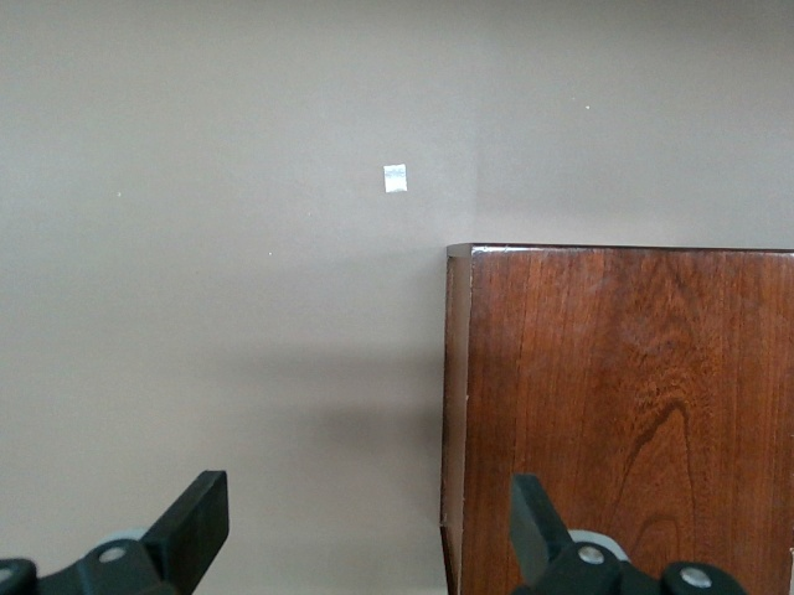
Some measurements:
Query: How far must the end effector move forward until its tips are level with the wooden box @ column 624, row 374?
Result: 188 mm.
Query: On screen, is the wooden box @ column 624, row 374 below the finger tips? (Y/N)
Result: N.
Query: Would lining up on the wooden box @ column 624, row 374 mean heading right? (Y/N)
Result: Y.
